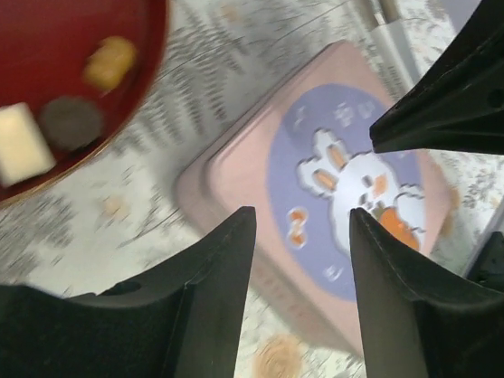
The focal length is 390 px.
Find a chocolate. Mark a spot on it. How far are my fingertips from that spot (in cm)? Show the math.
Where the fingertips would meet: at (303, 214), depth ≈ 14.9 cm
Chocolate: at (71, 115), depth ≈ 20.9 cm
Ahead = object depth − fingertip depth = 20.9 − 14.9 = 6.0 cm
Right of the fingertips ≈ -12.7 cm
Down from the fingertips ≈ -4.6 cm
Total distance = √(ahead² + right² + down²) = √(6.0² + (-12.7)² + (-4.6)²) = 14.8 cm
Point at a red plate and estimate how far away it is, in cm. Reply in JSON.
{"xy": [25, 3], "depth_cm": 22.0}
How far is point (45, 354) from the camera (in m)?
0.035
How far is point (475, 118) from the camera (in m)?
0.177
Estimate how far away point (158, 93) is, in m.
0.265
